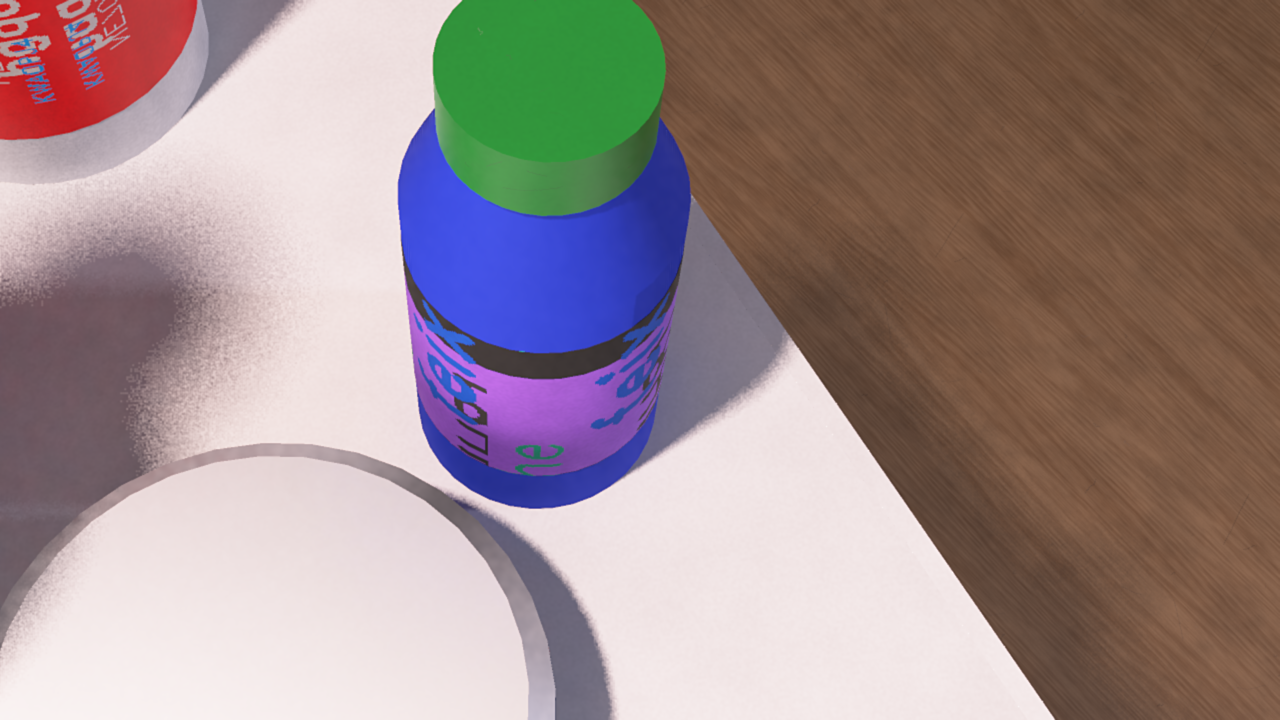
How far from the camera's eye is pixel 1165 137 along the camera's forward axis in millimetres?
1961

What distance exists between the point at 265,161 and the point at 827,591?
13.1 centimetres

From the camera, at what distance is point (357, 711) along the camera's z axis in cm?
26.5

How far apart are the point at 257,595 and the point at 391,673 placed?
0.023 metres

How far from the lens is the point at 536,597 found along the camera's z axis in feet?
1.021

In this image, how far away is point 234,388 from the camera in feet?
1.065

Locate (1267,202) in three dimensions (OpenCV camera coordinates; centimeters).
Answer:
(65.7, -16.5, 193.2)

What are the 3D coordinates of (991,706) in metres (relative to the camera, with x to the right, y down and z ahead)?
(0.059, 0.058, 0.308)

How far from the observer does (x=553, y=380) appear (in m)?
0.273

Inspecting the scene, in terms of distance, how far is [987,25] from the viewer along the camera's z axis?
6.599ft

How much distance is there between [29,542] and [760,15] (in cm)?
175.1

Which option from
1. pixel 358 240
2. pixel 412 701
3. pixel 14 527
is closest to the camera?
pixel 412 701

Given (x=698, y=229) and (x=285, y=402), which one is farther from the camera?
(x=698, y=229)

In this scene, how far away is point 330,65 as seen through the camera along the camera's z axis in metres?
0.356

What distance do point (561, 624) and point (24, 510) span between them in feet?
0.305

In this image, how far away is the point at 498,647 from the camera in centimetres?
27.1

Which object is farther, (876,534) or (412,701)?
(876,534)
